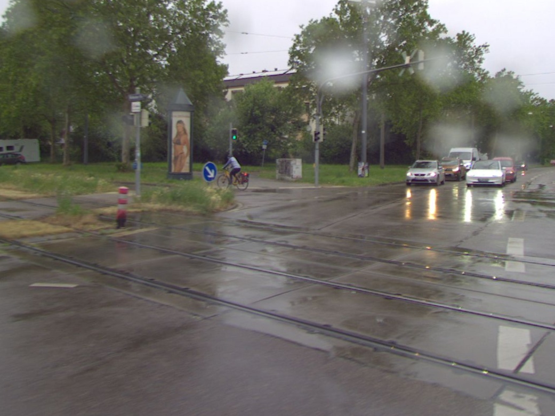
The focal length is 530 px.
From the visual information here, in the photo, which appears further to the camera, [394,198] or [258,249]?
[394,198]

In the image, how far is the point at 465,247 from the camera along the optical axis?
8807 mm

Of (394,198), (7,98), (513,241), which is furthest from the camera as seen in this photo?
(7,98)

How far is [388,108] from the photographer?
154ft

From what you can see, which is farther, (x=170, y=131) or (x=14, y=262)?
(x=170, y=131)

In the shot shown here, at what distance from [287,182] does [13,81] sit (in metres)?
28.2

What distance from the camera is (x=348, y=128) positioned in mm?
70346

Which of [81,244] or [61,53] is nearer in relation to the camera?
[81,244]

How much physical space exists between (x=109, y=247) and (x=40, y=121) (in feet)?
215

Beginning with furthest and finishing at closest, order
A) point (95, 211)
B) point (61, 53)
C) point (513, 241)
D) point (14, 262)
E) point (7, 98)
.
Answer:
1. point (7, 98)
2. point (61, 53)
3. point (95, 211)
4. point (513, 241)
5. point (14, 262)

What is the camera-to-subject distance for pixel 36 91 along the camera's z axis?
35.6 metres

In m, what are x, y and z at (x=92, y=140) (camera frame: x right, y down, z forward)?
(-21.96, -7.75, 62.27)

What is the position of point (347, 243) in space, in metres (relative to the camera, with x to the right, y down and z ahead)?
(1.19, 0.56, 9.05)

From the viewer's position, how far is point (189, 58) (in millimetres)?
34035

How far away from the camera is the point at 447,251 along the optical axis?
8390mm

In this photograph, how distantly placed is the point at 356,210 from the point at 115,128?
4775cm

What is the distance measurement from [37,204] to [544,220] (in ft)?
42.0

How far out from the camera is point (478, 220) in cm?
1179

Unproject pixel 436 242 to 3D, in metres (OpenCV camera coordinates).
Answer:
(2.76, 0.56, 9.28)

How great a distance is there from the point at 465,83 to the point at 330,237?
1615 inches

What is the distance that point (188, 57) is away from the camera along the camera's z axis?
123 feet

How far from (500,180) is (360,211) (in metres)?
17.5

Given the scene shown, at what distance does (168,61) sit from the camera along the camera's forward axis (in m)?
38.0
